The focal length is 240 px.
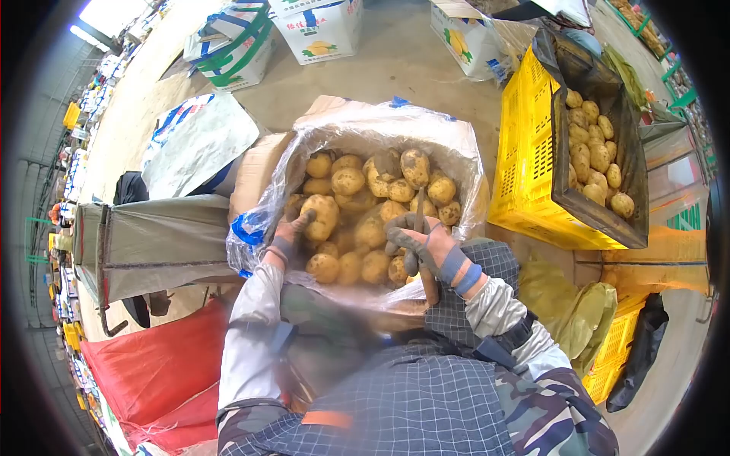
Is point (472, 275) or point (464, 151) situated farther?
point (464, 151)

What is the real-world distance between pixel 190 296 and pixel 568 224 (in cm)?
163.4

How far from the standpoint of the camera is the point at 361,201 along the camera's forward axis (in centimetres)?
60.4

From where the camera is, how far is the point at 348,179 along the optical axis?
55.6 centimetres

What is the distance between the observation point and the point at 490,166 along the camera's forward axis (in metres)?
1.139

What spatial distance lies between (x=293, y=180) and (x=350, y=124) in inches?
8.57

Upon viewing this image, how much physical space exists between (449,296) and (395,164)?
0.299 m

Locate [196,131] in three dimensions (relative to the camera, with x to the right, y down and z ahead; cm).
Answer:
(-58.2, -34.1, 57.3)

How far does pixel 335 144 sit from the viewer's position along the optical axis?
539 mm

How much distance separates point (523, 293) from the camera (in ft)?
1.855

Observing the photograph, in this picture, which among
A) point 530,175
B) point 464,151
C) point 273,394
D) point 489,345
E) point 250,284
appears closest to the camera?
point 273,394

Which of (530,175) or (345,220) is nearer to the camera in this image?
(530,175)

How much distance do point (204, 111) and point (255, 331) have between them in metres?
0.760

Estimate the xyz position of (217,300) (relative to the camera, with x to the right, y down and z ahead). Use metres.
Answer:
(-0.716, 0.319, 0.898)

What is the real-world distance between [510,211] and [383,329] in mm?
463

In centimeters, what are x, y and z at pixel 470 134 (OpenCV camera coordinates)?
(24.1, -23.4, 48.9)

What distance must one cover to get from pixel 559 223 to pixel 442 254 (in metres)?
0.442

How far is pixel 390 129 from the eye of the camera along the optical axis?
48.0 centimetres

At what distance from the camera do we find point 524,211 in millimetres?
506

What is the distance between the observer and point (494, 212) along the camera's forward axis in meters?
0.719

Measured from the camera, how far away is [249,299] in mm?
368

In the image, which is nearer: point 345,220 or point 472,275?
point 472,275

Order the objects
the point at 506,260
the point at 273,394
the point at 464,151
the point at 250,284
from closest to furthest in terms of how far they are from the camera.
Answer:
1. the point at 273,394
2. the point at 506,260
3. the point at 250,284
4. the point at 464,151
